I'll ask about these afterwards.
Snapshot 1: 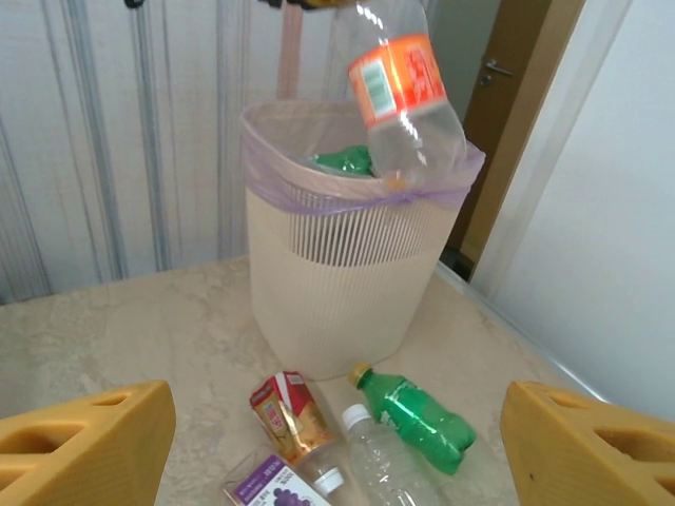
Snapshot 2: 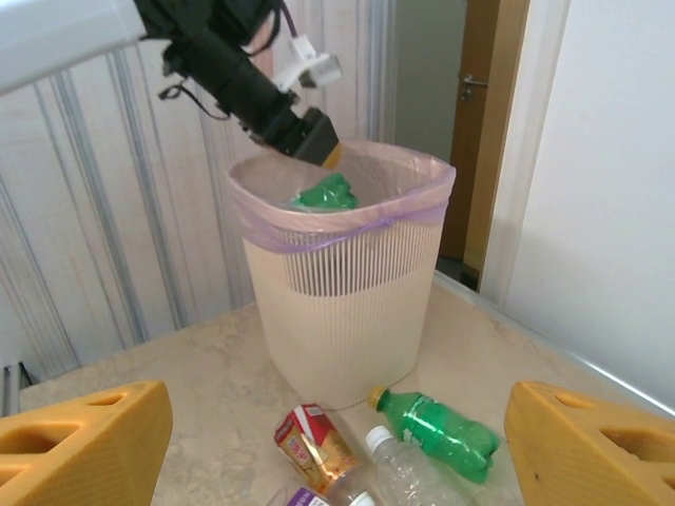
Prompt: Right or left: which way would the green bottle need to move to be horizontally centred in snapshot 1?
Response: Left.

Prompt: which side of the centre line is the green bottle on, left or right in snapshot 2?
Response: Right.

